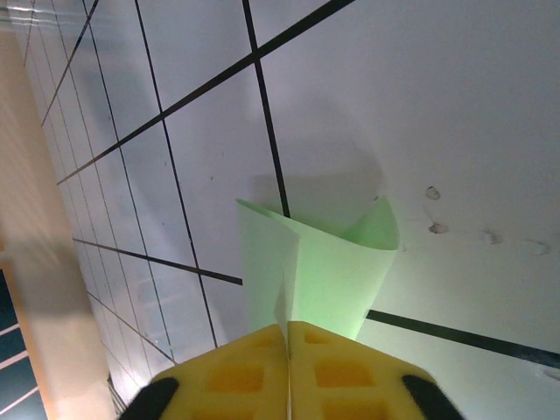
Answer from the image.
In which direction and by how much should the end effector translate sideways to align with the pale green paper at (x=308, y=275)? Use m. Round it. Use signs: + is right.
+0.01

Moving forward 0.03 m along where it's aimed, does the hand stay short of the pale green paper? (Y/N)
Y

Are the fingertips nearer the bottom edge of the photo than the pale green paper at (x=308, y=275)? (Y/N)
Y

